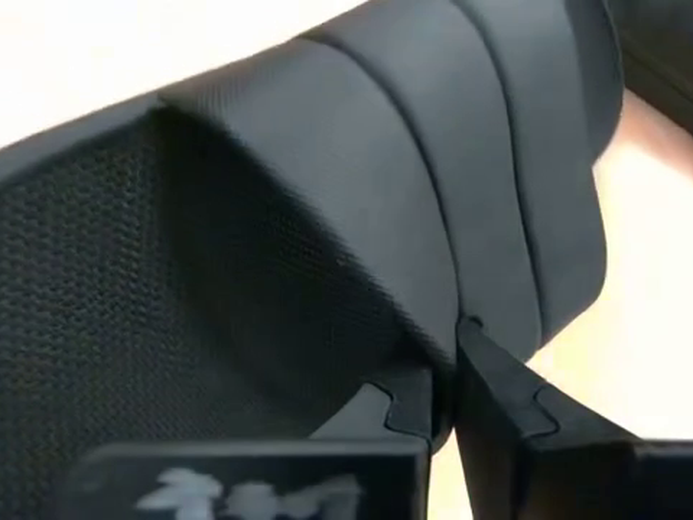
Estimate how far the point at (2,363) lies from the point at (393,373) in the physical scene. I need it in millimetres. 71 millimetres
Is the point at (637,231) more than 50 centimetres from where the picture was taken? no
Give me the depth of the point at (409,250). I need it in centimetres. 10.0 centimetres
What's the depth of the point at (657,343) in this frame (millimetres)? 202 millimetres
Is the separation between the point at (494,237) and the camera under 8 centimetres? no
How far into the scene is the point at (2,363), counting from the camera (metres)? 0.090 metres
